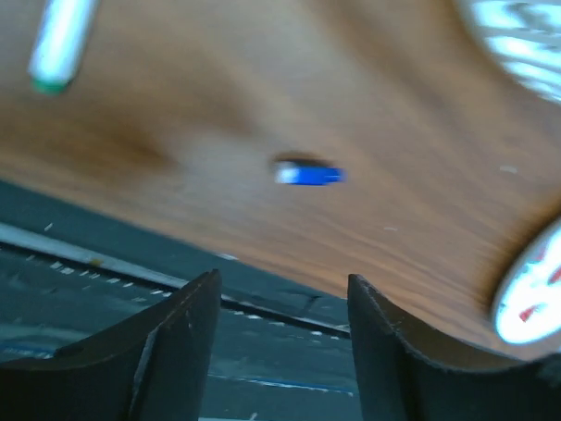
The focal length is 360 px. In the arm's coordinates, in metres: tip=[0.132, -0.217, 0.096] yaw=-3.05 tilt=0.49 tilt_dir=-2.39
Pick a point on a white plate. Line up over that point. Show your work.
White plate: at (546, 291)
Spot straight below the gripper: (233, 198)
Error right in the image ≈ 0.356 m
Error up in the image ≈ -0.186 m
Image right, in the arm's axes = (cos(yaw), sin(yaw)) = (cos(-3.05), sin(-3.05)) = (-0.996, -0.091)
Image up, in the arm's axes = (-sin(yaw), cos(yaw)) = (0.091, -0.996)
Move = error right × image right + error up × image up = 0.356 × (-0.996, -0.091) + (-0.186) × (0.091, -0.996) = (-0.372, 0.153) m
Target = tip + move = (0.132, -0.217) + (-0.372, 0.153) = (-0.240, -0.064) m
Distance to move = √((-0.372)² + 0.153²) = 0.402 m
Lined up before moving (within 0.02 m)? 0.402 ≥ 0.02, so no
